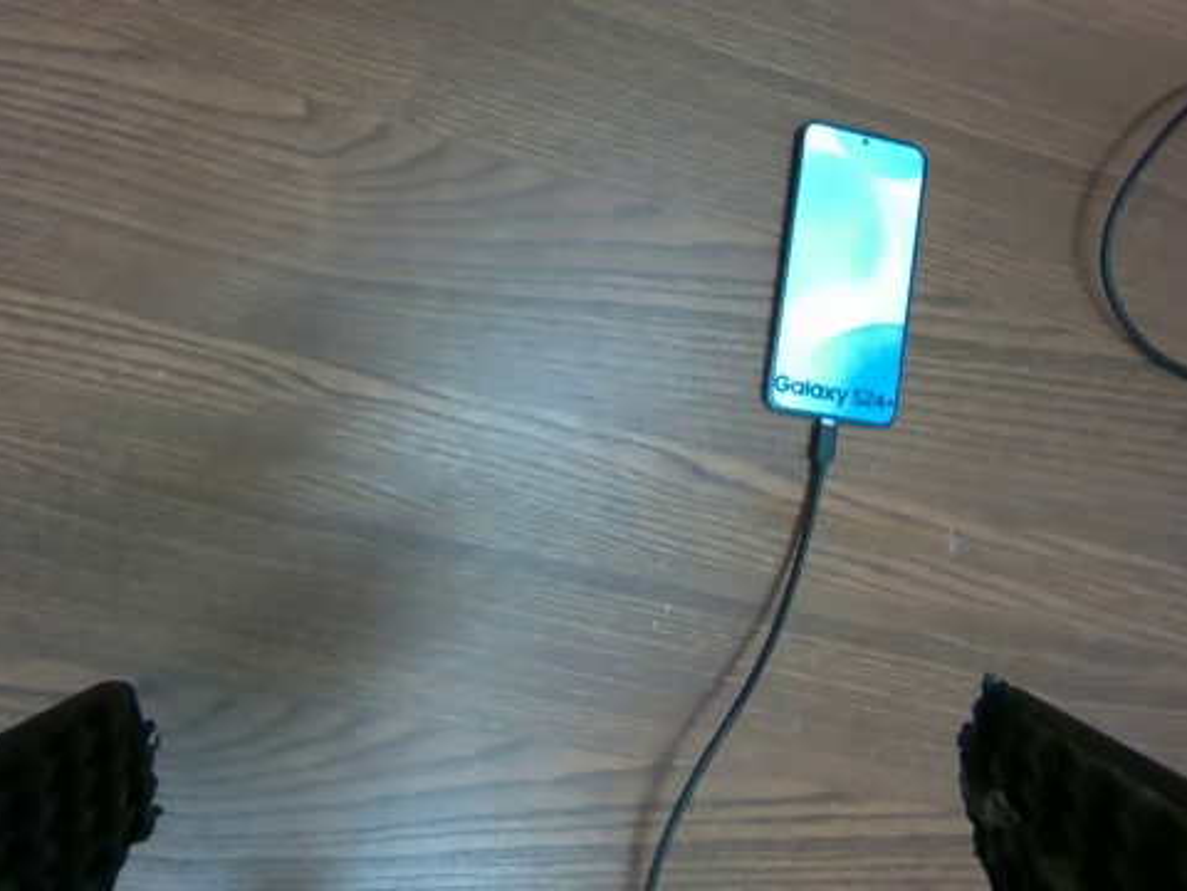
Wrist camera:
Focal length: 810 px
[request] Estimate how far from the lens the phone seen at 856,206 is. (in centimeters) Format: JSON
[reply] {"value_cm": 43.1}
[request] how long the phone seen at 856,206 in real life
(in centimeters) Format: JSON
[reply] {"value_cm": 15.6}
